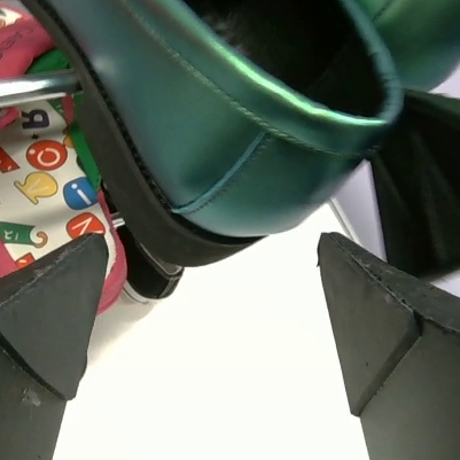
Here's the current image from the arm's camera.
Query: How far laterally do the gripper fingers have to travel to be aligned with the flip-flop at 17,189, in centimeters? A rough figure will do. Just the number. Use signs: + is right.
Result: -12
Query: gripper axis vs the dark teal-green glossy loafer at 267,107: inside 2 cm? True or false?
Result: False
Query: Is the gripper going to be short of the flip-flop at 17,189 even after moving 20 cm in the direction it points? True or false?
Result: False
